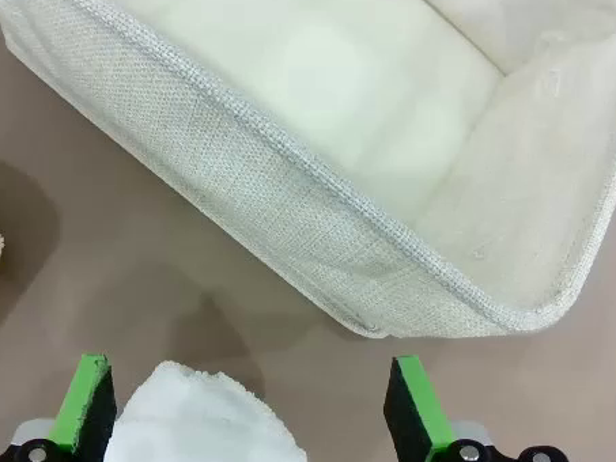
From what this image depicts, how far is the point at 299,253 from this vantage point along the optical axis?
19.9 cm

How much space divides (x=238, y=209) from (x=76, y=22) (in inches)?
3.78

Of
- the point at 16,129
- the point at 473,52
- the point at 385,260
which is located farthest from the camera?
the point at 473,52

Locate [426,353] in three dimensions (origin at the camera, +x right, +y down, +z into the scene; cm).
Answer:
(6.7, 6.9, 26.7)

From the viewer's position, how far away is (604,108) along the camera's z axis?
192 mm

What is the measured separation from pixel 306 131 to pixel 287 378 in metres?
0.130

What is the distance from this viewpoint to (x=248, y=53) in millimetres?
257

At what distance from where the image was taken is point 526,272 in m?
0.174

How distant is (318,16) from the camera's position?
0.272 m

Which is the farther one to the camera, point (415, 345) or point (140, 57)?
point (415, 345)

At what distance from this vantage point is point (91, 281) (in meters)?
0.223

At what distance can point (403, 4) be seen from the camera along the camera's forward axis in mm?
289

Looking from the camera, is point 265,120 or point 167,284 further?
point 167,284

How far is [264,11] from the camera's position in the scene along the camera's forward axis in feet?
0.862

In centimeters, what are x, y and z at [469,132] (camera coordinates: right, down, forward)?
(10.0, -6.0, 29.1)

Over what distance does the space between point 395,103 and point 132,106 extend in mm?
161

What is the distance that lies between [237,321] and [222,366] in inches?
0.93

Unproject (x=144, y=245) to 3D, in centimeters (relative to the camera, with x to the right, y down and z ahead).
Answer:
(-7.9, 0.7, 23.3)

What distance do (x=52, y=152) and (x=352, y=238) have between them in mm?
164

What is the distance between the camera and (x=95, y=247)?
22.6 cm

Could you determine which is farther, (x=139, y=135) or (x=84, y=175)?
(x=84, y=175)

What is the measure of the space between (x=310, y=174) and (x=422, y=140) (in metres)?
0.166

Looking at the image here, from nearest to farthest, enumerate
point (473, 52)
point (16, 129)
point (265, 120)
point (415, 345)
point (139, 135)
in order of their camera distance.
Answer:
point (265, 120)
point (139, 135)
point (16, 129)
point (415, 345)
point (473, 52)
